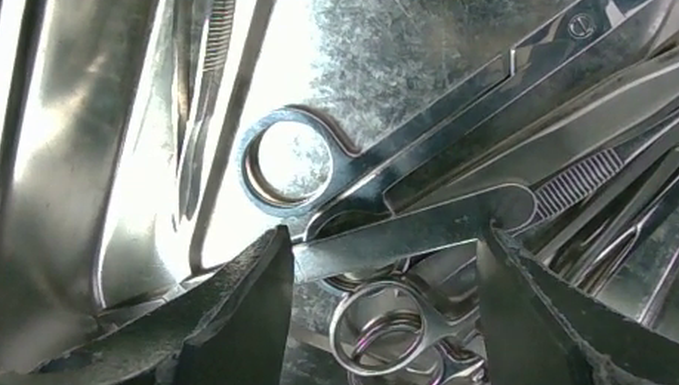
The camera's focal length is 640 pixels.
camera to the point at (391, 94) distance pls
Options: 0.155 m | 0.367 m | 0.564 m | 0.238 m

0.155 m

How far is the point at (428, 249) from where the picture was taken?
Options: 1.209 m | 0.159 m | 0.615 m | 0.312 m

0.159 m

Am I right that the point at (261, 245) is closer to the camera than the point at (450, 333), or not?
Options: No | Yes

Yes

